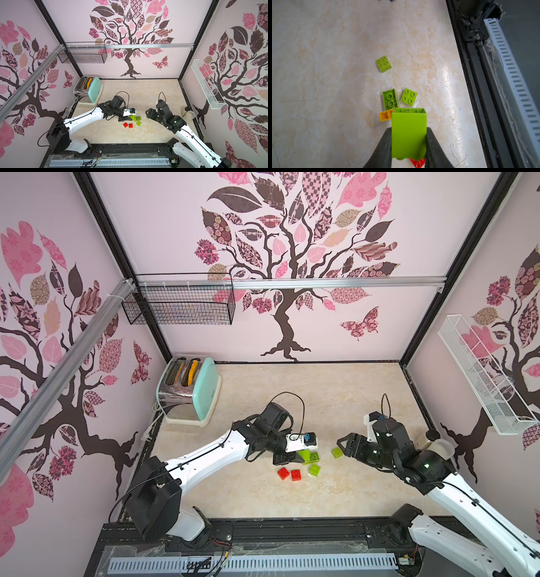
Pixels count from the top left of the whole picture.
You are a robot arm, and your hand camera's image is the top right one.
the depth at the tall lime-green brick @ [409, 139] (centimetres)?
8.2
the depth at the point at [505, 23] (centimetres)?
28.5
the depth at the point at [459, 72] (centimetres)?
25.2
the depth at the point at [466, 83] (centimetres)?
24.7
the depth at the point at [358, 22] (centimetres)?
32.9
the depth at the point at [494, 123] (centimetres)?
21.2
